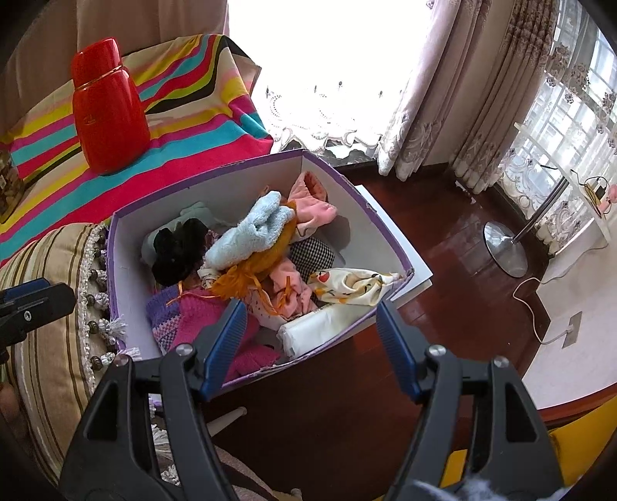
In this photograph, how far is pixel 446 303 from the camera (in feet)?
3.141

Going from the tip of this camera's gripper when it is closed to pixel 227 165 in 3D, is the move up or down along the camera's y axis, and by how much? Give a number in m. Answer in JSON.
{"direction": "up", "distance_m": 0.145}

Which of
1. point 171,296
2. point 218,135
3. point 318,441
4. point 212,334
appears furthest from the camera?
point 318,441

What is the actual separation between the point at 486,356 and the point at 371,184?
1130 mm

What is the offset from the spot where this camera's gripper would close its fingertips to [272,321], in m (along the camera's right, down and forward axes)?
(-0.046, 0.053, 0.135)

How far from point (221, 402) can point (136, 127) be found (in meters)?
0.819

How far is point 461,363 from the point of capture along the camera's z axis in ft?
0.206

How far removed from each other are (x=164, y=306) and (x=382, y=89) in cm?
128.7

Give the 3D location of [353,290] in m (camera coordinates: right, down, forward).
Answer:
(0.048, 0.052, 0.266)

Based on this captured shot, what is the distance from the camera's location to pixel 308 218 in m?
0.300

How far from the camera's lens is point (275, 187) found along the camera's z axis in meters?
0.377

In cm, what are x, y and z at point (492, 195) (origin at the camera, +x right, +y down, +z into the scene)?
(147.5, -39.5, 149.0)

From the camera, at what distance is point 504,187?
50.86 inches

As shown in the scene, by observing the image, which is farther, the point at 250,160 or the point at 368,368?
the point at 368,368

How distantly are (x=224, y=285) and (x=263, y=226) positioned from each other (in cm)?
7.9

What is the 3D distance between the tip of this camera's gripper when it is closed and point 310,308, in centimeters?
16.5

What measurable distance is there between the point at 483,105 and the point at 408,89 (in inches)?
25.47

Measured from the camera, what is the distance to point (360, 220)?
0.315 m

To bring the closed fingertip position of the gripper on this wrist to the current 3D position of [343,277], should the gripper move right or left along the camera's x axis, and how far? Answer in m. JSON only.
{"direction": "right", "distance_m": 0.037}

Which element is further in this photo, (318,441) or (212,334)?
(318,441)

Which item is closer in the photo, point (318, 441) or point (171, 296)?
point (171, 296)

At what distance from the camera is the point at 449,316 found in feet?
3.024

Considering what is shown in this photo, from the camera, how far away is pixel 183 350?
7.0cm

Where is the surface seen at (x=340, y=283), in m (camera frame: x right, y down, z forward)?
(0.034, 0.044, 0.270)

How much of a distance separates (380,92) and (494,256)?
1.154 metres

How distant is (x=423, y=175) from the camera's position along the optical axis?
4.828 feet

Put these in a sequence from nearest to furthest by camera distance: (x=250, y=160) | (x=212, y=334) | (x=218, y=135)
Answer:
1. (x=212, y=334)
2. (x=250, y=160)
3. (x=218, y=135)
